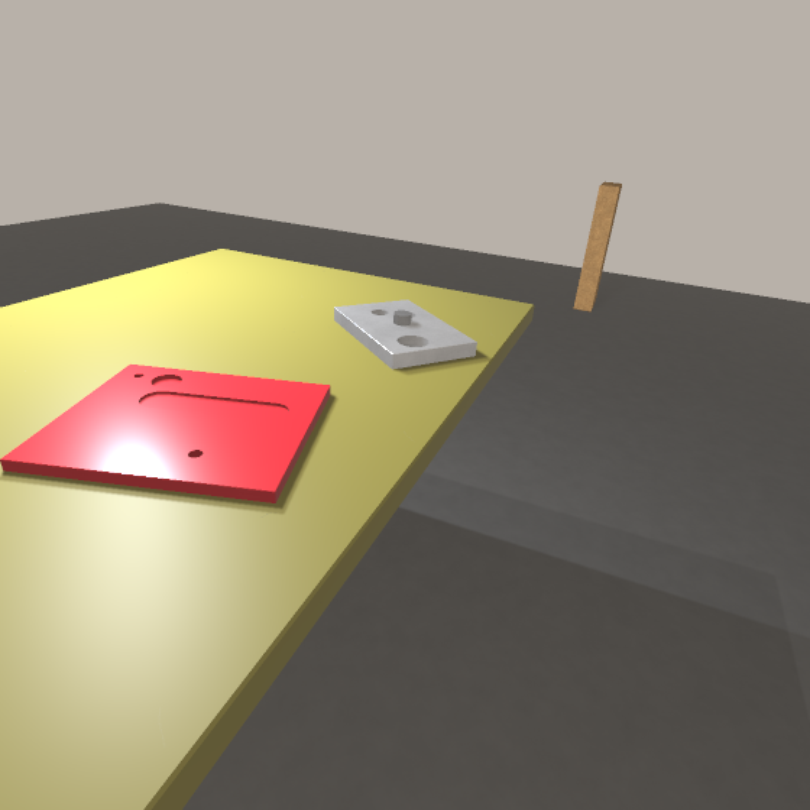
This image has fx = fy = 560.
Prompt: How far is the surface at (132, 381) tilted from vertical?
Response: 88 degrees

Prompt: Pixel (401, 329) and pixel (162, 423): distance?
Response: 13 inches

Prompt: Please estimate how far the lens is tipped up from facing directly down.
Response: 62 degrees

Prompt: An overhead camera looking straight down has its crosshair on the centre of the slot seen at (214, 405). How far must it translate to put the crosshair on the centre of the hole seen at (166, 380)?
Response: 3 inches

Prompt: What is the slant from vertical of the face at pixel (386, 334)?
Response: 90 degrees

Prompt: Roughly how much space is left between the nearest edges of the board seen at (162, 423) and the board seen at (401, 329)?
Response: 4 inches

